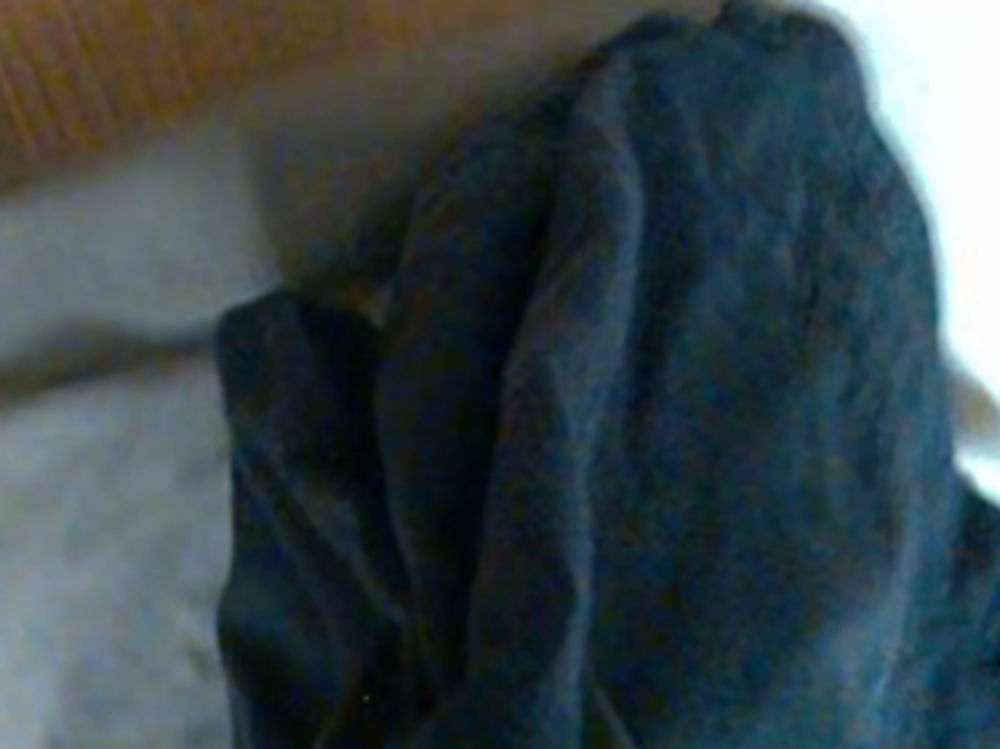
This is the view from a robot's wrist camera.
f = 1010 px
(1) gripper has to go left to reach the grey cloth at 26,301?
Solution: yes
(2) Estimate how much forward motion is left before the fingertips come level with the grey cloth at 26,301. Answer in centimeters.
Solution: 10.4 centimeters.
